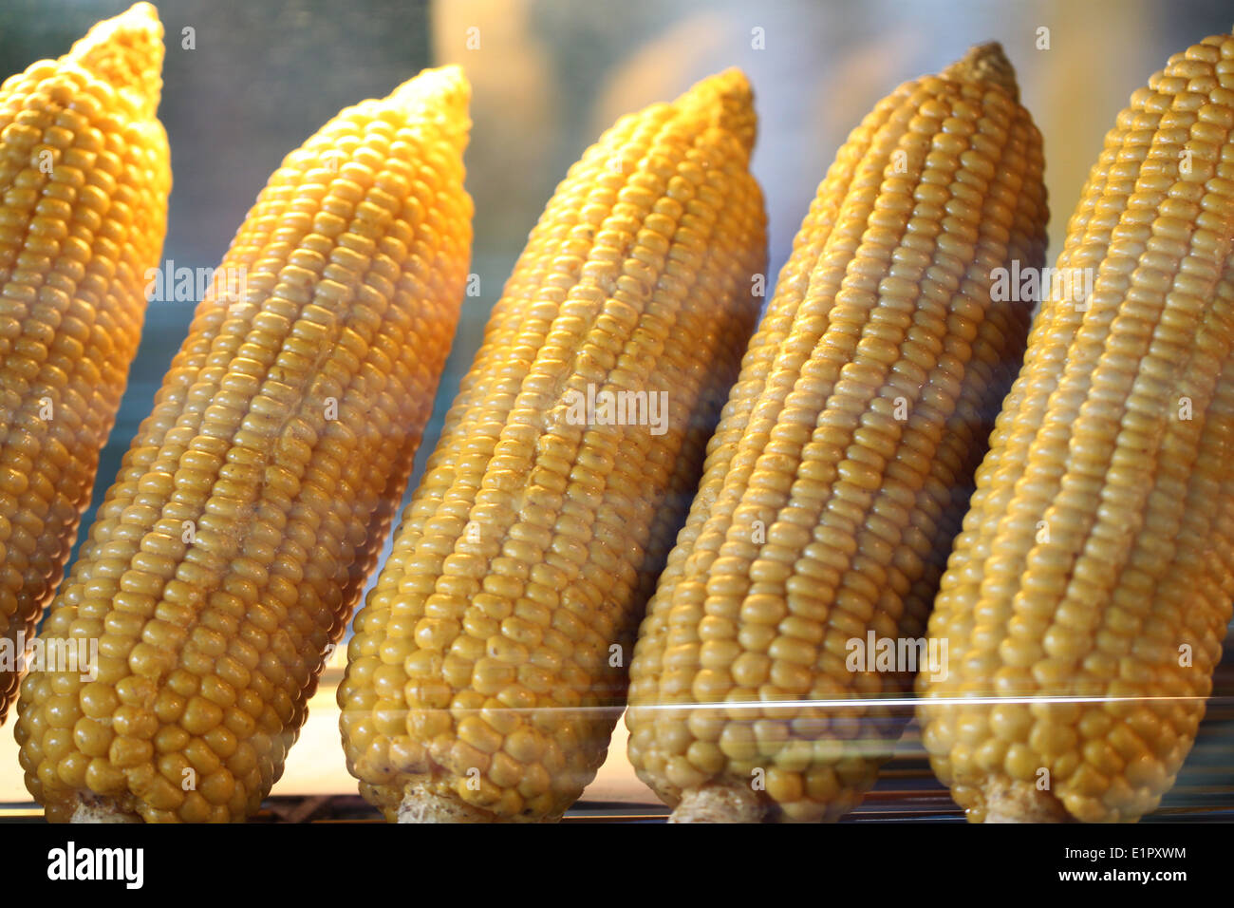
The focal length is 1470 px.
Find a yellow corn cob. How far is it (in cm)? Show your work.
Pixel: (843, 459)
Endpoints: (714, 817), (991, 45)
Span in pixels = √((991 − 714)² + (817 − 45)²) = 820 px
Physical span ≈ 19.2 cm
Distance from the camera = focal length × physical span ÷ span in pixels = 1470 × 19.2 ÷ 820 = 34.4 cm
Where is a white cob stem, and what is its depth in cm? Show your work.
Pixel: (717, 805)
Endpoints: (677, 806), (761, 805)
Span in pixels = √((761 − 677)² + (806 − 805)²) = 84 px
Physical span ≈ 1.9 cm
Distance from the camera = focal length × physical span ÷ span in pixels = 1470 × 1.9 ÷ 84 = 33.2 cm
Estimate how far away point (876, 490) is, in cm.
33.8
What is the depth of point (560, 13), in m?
0.395
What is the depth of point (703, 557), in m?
0.338
